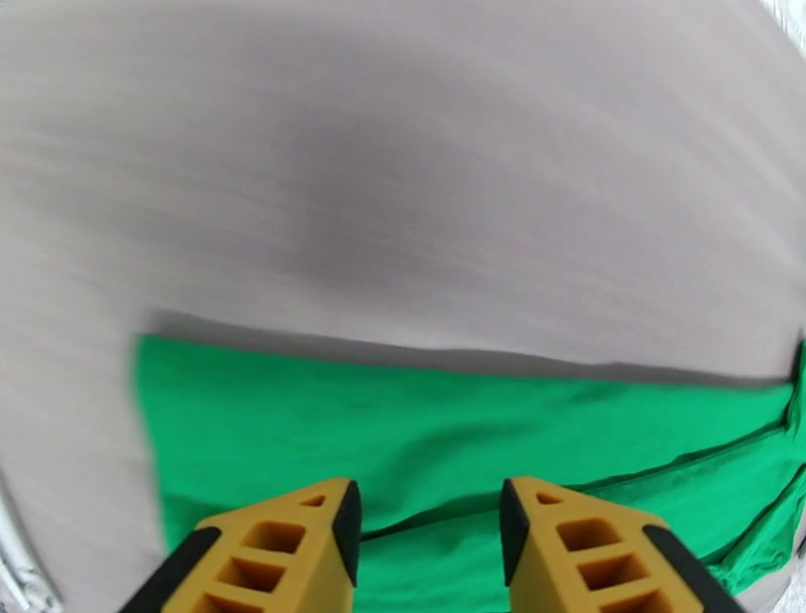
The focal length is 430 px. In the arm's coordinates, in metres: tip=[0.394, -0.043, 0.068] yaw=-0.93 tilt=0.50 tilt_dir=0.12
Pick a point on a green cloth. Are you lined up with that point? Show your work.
Green cloth: pixel (452, 433)
Spot straight below the gripper: (377, 428)
Error right in the image ≈ 0.028 m
Error up in the image ≈ -0.005 m
Image right, in the arm's axes = (cos(yaw), sin(yaw)) = (cos(-0.93), sin(-0.93)) = (0.598, -0.802)
Image up, in the arm's axes = (-sin(yaw), cos(yaw)) = (0.802, 0.598)
Move = error right · image right + error up · image up = 0.028 · (0.598, -0.802) + (-0.005) · (0.802, 0.598) = (0.013, -0.025) m
New position = tip + move = (0.394, -0.043) + (0.013, -0.025) = (0.407, -0.068) m
Length of the move = √(0.013² + (-0.025)²) = 0.028 m
Lined up (within 0.02 m)? 0.028 ≥ 0.02, so no
